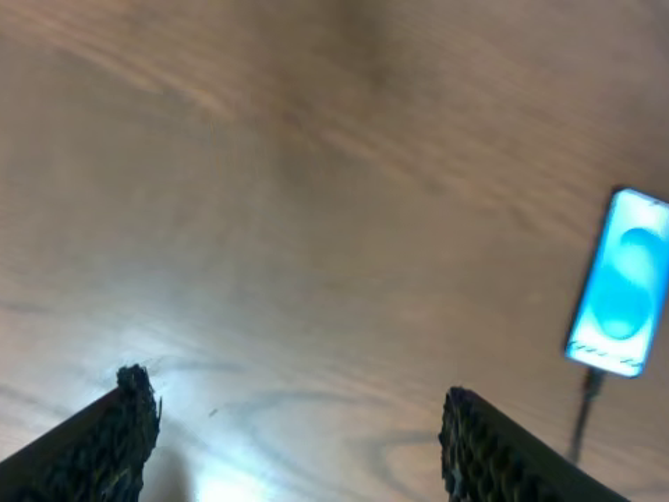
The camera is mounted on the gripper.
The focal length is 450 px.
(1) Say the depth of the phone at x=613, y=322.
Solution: Depth: 0.396 meters.
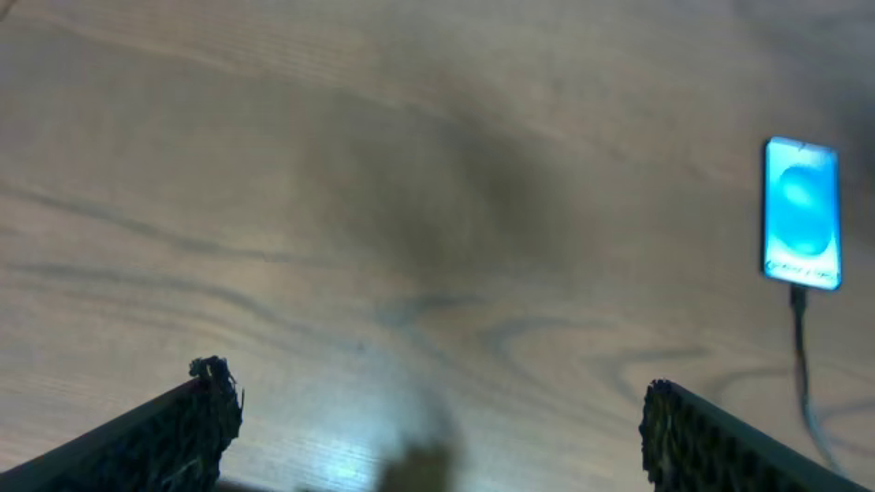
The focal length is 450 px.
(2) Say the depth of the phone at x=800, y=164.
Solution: Depth: 0.468 meters.
